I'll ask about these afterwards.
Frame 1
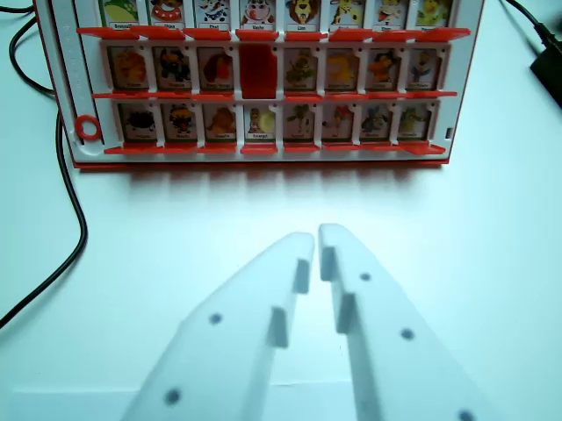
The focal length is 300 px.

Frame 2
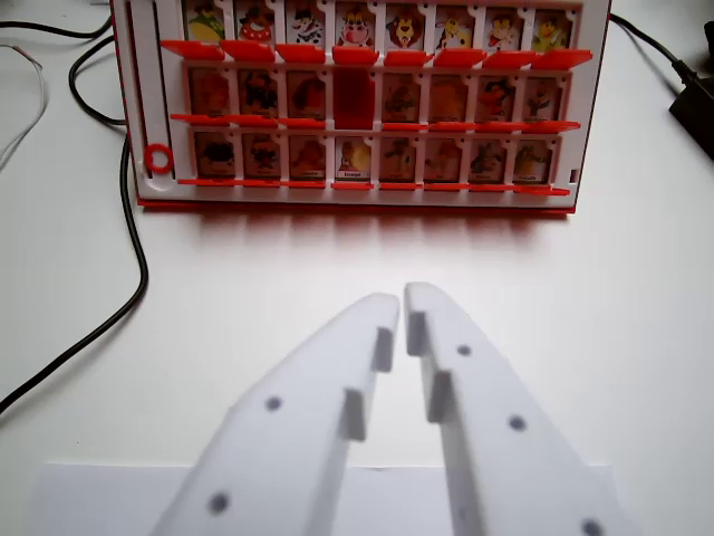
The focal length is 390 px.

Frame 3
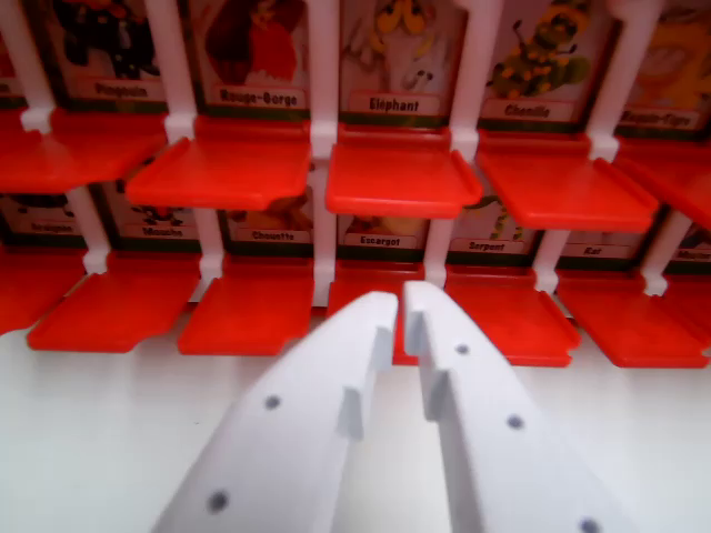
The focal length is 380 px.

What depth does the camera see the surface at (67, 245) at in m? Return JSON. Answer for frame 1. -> {"estimate_m": 0.224}
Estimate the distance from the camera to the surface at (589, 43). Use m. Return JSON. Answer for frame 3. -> {"estimate_m": 0.081}
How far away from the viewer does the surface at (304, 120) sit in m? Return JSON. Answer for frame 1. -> {"estimate_m": 0.246}
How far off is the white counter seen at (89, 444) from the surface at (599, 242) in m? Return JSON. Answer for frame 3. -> {"estimate_m": 0.162}
